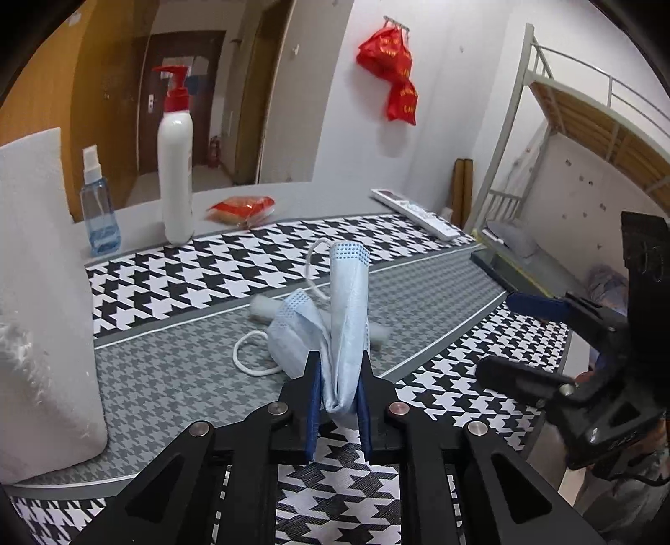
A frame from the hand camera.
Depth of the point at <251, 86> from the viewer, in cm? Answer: 182.1 cm, roughly.
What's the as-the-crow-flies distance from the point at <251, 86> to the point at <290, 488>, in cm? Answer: I'd say 283.3 cm.
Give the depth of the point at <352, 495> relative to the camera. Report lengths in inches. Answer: Depth: 4.3 in.
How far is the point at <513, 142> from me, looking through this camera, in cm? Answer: Its depth is about 155.2 cm.
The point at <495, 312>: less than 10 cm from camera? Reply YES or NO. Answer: NO
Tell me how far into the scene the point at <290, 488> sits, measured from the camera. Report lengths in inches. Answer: Approximately 4.2 in.
